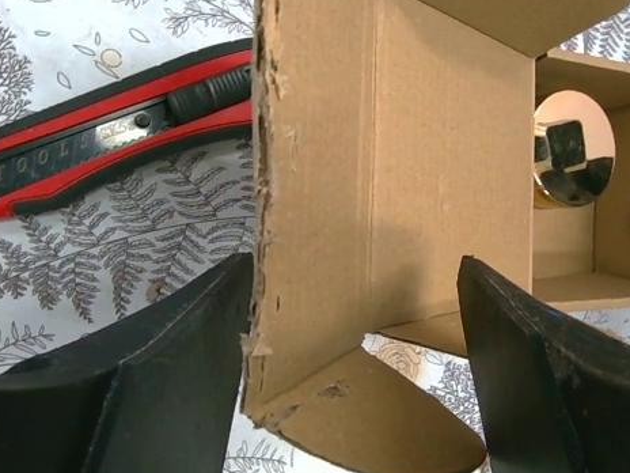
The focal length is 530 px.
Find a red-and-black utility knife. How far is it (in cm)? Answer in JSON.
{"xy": [41, 161], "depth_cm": 18.4}
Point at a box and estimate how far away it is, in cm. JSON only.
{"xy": [401, 86], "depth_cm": 15.8}
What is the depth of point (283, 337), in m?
0.110
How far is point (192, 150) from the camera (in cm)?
22.0
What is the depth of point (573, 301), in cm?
23.5
